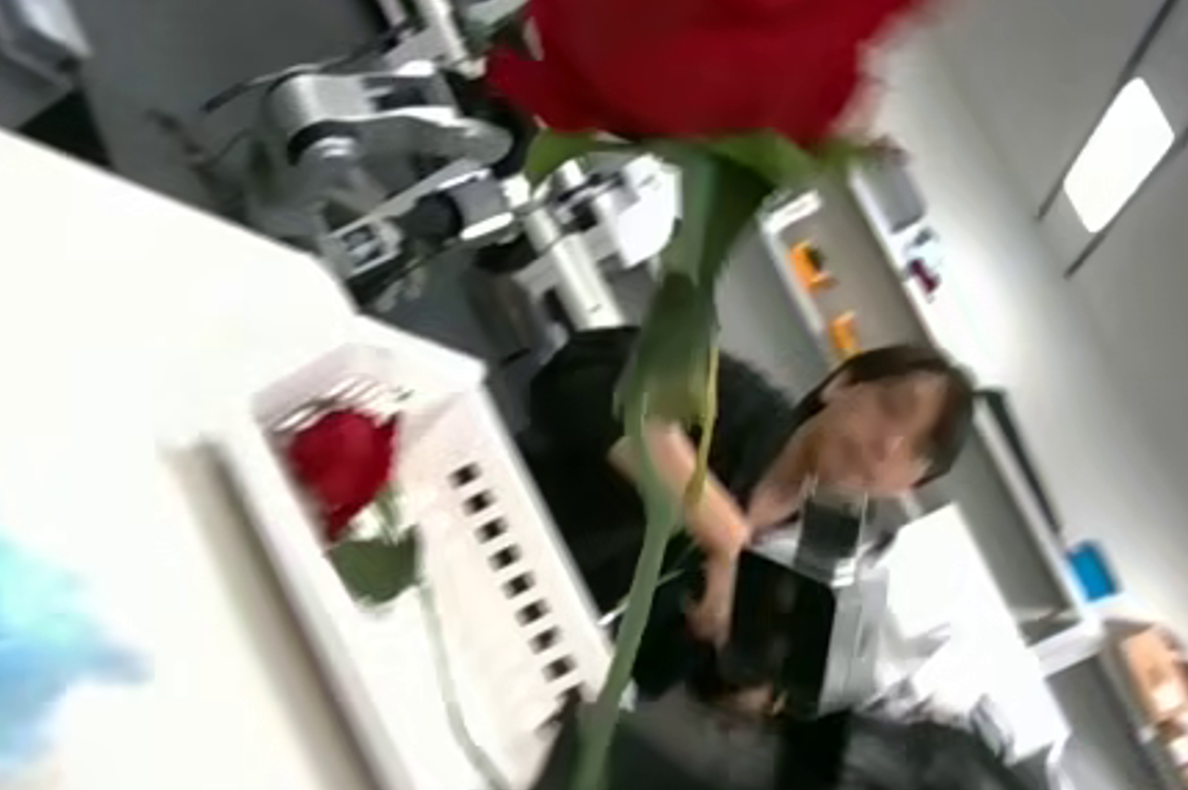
(1) Width of the red flower near (338, 459) please.
Solution: Edge to edge, the red flower near (338, 459) spans 7.0 centimetres.
